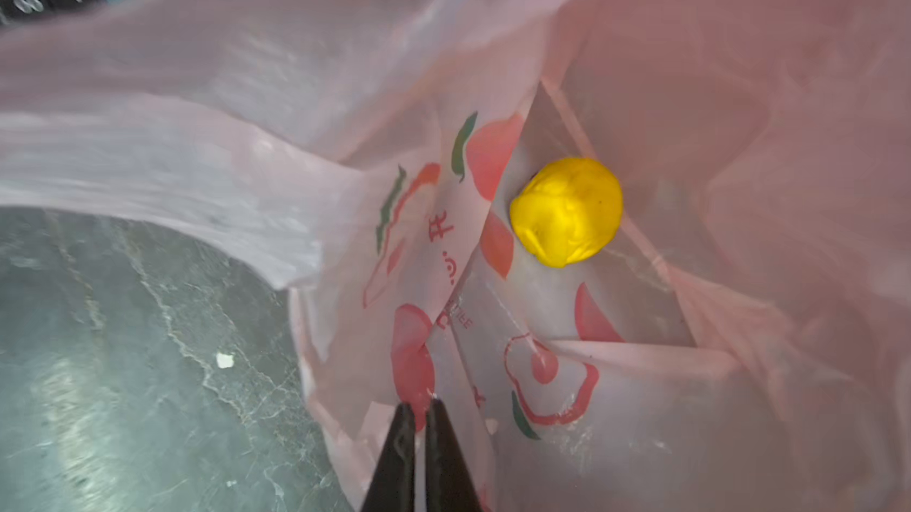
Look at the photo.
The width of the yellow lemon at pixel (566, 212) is 74 millimeters.
